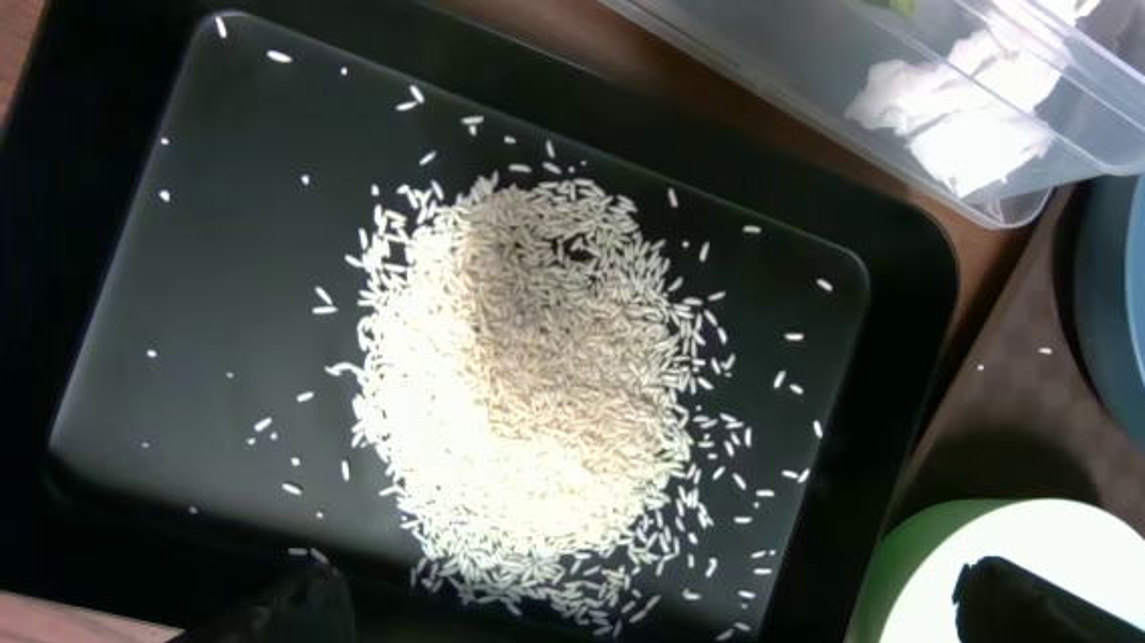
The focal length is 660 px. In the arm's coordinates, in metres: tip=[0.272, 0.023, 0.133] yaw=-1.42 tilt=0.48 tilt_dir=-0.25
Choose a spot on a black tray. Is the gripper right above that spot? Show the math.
Black tray: pixel (128, 557)
Spot straight below the gripper: (567, 452)
Gap right in the picture ≈ -0.135 m
Gap up in the picture ≈ -0.029 m
Picture right, in the arm's axes = (cos(yaw), sin(yaw)) = (cos(-1.42), sin(-1.42)) = (0.150, -0.989)
Picture up, in the arm's axes = (-sin(yaw), cos(yaw)) = (0.989, 0.150)
Move = gap right × picture right + gap up × picture up = -0.135 × (0.150, -0.989) + (-0.029) × (0.989, 0.150) = (-0.049, 0.129) m
Target = tip + move = (0.272, 0.023) + (-0.049, 0.129) = (0.223, 0.152) m
Distance to move = √((-0.049)² + 0.129²) = 0.138 m
Lined up (within 0.02 m)? 0.138 ≥ 0.02, so no
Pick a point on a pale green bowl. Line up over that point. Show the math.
Pale green bowl: pixel (1059, 537)
Spot straight below the gripper: (567, 452)
Gap right in the picture ≈ 0.178 m
Gap up in the picture ≈ -0.030 m
Picture right, in the arm's axes = (cos(yaw), sin(yaw)) = (cos(-1.42), sin(-1.42)) = (0.150, -0.989)
Picture up, in the arm's axes = (-sin(yaw), cos(yaw)) = (0.989, 0.150)
Move = gap right × picture right + gap up × picture up = 0.178 × (0.150, -0.989) + (-0.030) × (0.989, 0.150) = (-0.003, -0.181) m
Target = tip + move = (0.272, 0.023) + (-0.003, -0.181) = (0.269, -0.158) m
Distance to move = √((-0.003)² + (-0.181)²) = 0.181 m
Lined up already (within 0.02 m)? 0.181 ≥ 0.02, so no
